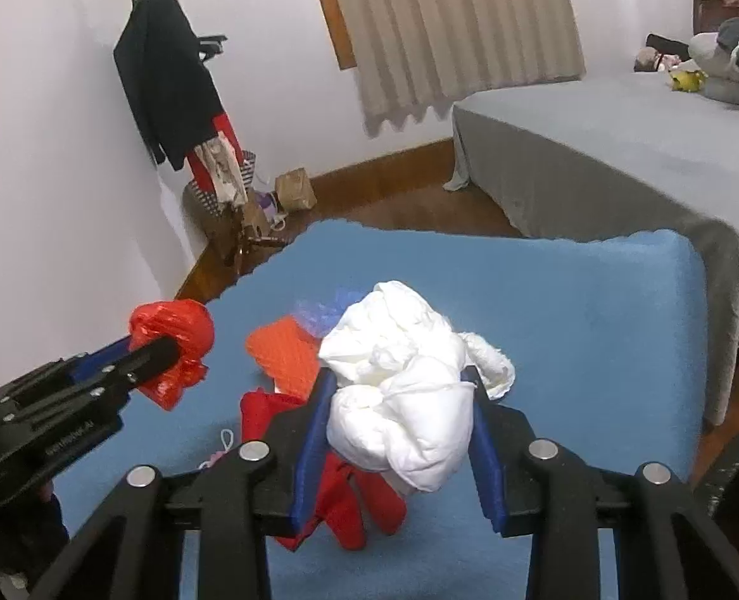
Distance, the spot at pixel (683,92) to the white bag at (397,403)?
[A] 2.03 m
[B] 0.47 m
[C] 0.23 m
[D] 0.98 m
A
How distant is the spot at pixel (498,172) from the spot at pixel (456,73)?
[A] 0.30 m
[B] 0.16 m
[C] 0.55 m
[D] 1.03 m
D
The spot at pixel (321,3) or the white bag at (397,403): which one is farther away from the camera?
[A] the spot at pixel (321,3)
[B] the white bag at (397,403)
A
Can you tell how far the spot at pixel (456,73) is from the camera?
[A] 1.25 m
[B] 0.75 m
[C] 2.08 m
[D] 0.45 m
C
depth from camera for the spot at pixel (368,479)
[A] 0.13 m
[B] 0.23 m
[C] 0.07 m
[D] 0.04 m
B
How far is the spot at pixel (425,395) away from the spot at pixel (368,479)?
[A] 0.16 m
[B] 0.09 m
[C] 0.29 m
A
depth check: the spot at pixel (498,172) beyond the spot at pixel (344,216)?
[A] Yes
[B] No
B
Tell me the distance between the spot at pixel (344,216) and the spot at pixel (321,3).
[A] 0.83 m
[B] 1.34 m
[C] 3.56 m
[D] 2.19 m
B
